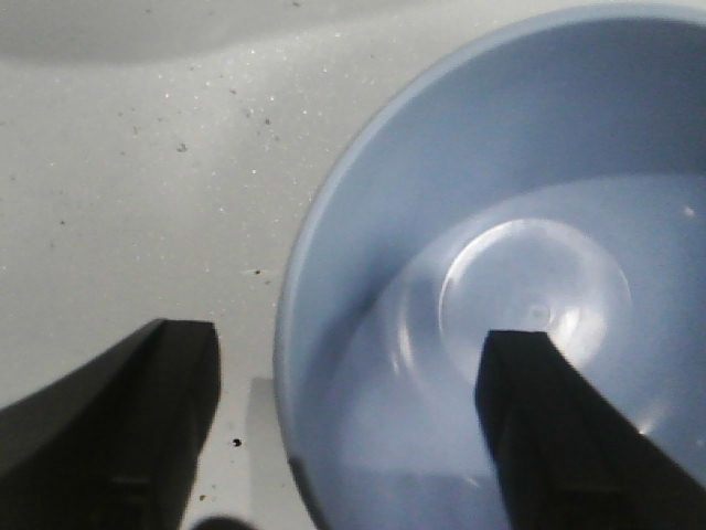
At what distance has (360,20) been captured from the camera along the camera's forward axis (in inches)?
6.25

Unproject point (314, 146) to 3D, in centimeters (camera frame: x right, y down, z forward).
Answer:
(-1.2, -2.8, 16.0)

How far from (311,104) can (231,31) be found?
32 mm

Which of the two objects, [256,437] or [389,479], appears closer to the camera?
[389,479]

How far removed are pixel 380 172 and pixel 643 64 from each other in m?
0.06

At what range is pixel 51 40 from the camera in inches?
6.33

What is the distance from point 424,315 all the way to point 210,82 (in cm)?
9.2

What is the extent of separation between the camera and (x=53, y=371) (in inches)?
6.41

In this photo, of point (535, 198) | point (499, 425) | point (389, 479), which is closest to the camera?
point (499, 425)

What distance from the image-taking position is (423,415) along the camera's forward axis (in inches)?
5.81

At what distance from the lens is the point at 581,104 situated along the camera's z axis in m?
0.13

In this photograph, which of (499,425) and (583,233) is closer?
(499,425)

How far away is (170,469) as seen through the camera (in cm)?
8.0

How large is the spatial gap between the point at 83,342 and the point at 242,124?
3.17 inches

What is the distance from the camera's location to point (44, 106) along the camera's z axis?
16.1 cm

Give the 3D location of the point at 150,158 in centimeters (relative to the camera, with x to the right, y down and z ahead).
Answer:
(-6.0, -2.4, 16.1)

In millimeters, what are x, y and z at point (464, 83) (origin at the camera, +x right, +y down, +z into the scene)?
(23, -32, 110)

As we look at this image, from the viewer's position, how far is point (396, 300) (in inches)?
5.92

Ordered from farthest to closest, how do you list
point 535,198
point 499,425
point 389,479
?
point 535,198 → point 389,479 → point 499,425

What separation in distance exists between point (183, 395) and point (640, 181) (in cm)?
12.4

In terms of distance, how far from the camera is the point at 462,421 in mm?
150
